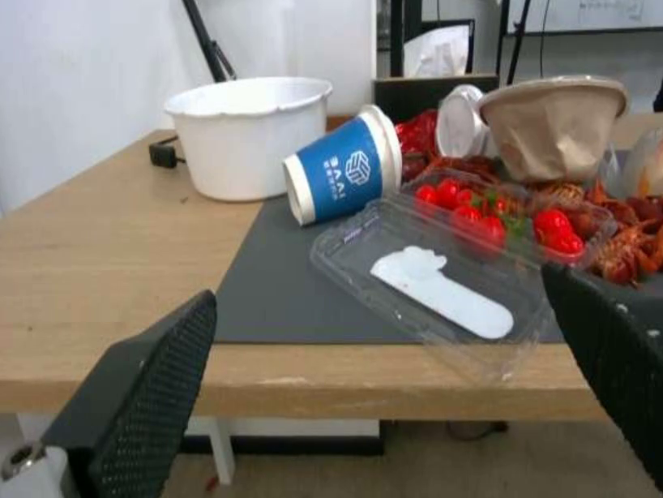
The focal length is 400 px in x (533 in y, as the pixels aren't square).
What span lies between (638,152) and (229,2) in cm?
68.8

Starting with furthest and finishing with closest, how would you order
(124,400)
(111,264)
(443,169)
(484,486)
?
(484,486), (443,169), (111,264), (124,400)

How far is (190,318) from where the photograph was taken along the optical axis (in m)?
0.101

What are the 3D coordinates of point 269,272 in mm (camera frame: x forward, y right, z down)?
(352, -54, 16)

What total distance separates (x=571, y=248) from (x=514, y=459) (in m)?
0.933

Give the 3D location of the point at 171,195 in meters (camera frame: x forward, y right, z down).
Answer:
(0.530, -0.211, -0.052)

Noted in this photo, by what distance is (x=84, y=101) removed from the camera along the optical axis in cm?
84.6

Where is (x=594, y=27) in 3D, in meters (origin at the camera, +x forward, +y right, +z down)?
(2.274, 1.564, -0.987)

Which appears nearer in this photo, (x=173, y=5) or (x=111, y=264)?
(x=111, y=264)

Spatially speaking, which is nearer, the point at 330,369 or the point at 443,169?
the point at 330,369

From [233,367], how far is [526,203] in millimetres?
290

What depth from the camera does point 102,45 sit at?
2.642 feet

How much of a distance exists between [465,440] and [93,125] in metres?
1.123

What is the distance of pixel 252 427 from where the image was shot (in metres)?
1.107

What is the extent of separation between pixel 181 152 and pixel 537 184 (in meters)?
0.551

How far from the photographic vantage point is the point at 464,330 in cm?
26.9

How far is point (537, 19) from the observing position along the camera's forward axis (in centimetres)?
227.3

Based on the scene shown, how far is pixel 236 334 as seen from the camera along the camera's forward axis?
0.284 m

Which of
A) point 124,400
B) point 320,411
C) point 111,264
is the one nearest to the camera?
point 124,400

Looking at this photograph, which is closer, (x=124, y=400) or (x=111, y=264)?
(x=124, y=400)

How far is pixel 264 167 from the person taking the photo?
0.472m

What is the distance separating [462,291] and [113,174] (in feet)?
1.825

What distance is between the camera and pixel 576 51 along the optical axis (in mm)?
2540
